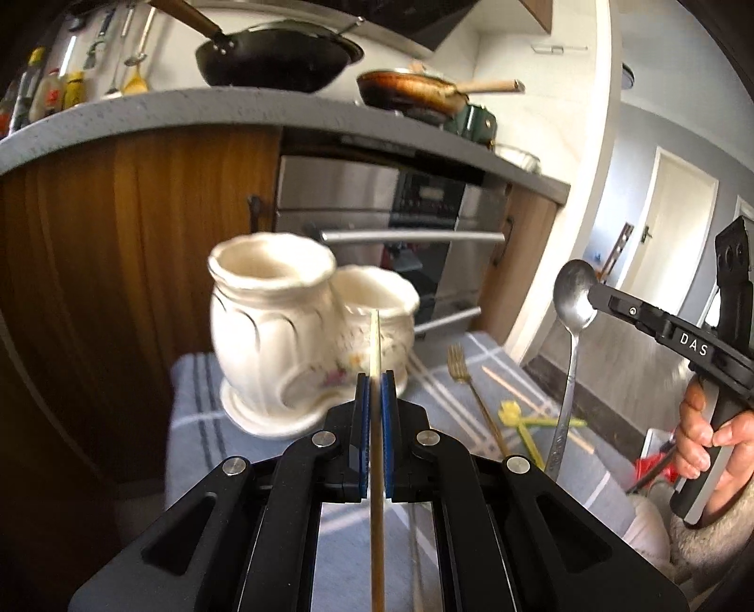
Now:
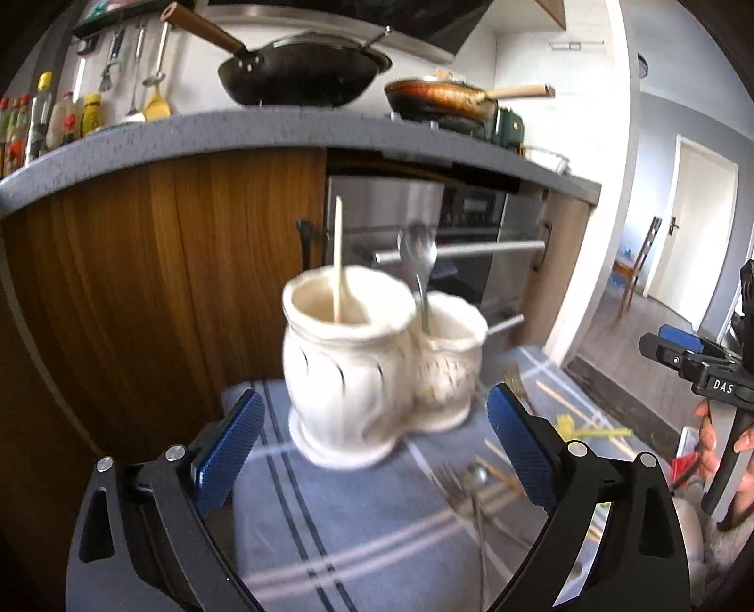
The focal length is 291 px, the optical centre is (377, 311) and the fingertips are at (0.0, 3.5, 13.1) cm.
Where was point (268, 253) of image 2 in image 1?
[219, 228]
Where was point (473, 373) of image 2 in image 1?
[401, 345]
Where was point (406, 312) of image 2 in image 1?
[322, 270]
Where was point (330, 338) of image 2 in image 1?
[242, 289]
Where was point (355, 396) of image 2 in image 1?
[268, 352]
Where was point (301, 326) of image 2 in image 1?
[220, 279]
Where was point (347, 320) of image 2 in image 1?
[263, 276]
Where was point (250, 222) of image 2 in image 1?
[204, 196]
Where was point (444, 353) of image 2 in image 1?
[368, 320]
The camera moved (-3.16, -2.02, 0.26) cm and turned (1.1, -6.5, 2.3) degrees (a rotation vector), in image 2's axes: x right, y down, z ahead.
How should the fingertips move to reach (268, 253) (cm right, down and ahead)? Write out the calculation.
Match in image 1: (219, 228)
Lens distortion: too large to triangulate
Depth ≈ 33.4 cm
Right of the camera ≈ -13.3 cm
Down from the camera ≈ -7.0 cm
From the fingertips = (right, down, depth) − fingertips = (-13.3, -7.0, 33.4) − (0.0, 3.5, 13.1) = (-13.3, -10.5, 20.3) cm
Would closing now pinch that exact spot? no
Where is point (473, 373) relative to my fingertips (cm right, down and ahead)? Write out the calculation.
Match in image 1: (401, 345)
Lens distortion: too large to triangulate
Depth ≈ 22.5 cm
Right of the camera ≈ 7.8 cm
Down from the camera ≈ 5.1 cm
From the fingertips = (right, down, depth) − fingertips = (7.8, 5.1, 22.5) − (0.0, 3.5, 13.1) = (7.8, 1.6, 9.4) cm
Would closing now pinch that exact spot? no
